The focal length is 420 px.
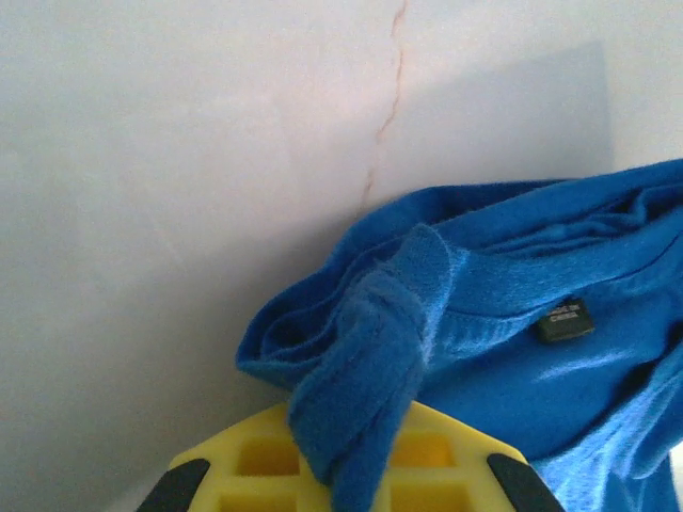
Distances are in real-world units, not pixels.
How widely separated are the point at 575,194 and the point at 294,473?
10.6cm

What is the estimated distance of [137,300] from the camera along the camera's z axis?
0.09 m

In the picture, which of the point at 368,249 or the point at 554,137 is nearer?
the point at 368,249

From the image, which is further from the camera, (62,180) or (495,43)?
(495,43)

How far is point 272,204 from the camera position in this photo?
0.10 m

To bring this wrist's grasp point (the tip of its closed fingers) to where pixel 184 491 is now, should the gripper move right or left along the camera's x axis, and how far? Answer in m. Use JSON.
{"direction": "left", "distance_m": 0.023}

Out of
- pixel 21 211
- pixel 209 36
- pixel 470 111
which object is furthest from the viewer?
pixel 470 111

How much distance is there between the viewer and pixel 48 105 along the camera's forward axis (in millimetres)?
75

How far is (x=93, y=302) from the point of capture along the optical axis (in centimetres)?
8.1

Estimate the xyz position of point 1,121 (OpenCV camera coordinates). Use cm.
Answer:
(-5.8, -2.3, 7.1)

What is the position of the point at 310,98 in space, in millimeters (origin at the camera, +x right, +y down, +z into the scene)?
(-9, -42, 111)

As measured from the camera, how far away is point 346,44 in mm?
119

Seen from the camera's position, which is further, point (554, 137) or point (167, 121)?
point (554, 137)

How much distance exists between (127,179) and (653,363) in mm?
163

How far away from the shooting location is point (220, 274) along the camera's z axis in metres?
0.10

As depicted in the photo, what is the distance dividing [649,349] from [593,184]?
58mm

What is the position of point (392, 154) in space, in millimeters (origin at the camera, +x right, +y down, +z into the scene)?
(16, -32, 132)

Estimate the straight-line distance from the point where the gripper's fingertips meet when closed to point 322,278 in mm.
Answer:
32

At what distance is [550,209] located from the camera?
0.12 metres

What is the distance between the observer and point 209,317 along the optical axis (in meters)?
0.10

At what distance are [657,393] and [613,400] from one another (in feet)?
0.07

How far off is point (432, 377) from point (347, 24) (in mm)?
101

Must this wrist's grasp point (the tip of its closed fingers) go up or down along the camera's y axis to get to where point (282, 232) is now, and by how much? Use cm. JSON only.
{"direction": "up", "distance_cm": 4.1}

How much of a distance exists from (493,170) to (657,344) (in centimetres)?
8.3

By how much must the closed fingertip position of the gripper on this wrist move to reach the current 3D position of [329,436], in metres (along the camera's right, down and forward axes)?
(-0.003, -0.008, -0.031)

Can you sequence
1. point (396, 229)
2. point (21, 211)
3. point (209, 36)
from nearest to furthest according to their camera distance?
point (21, 211), point (209, 36), point (396, 229)

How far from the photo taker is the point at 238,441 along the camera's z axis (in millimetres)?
69
